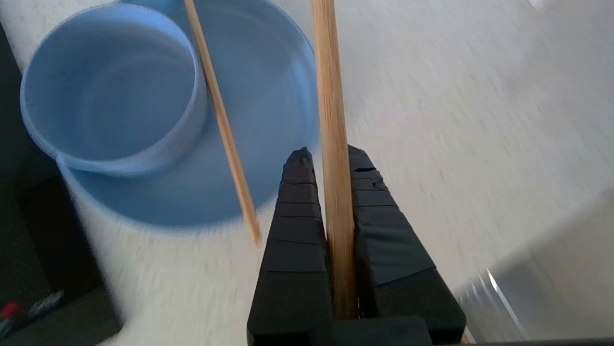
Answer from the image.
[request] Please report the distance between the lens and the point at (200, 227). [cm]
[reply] About 23.3 centimeters from the camera.
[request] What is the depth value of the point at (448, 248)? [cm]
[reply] The point at (448, 248) sits about 24.7 centimeters away.
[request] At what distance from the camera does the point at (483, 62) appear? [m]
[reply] The camera is 0.283 meters from the point at (483, 62).
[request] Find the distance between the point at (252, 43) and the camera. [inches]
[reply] I'd say 11.0 inches.
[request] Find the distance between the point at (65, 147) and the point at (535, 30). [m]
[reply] ~0.382 meters
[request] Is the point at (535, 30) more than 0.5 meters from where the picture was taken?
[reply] Nope
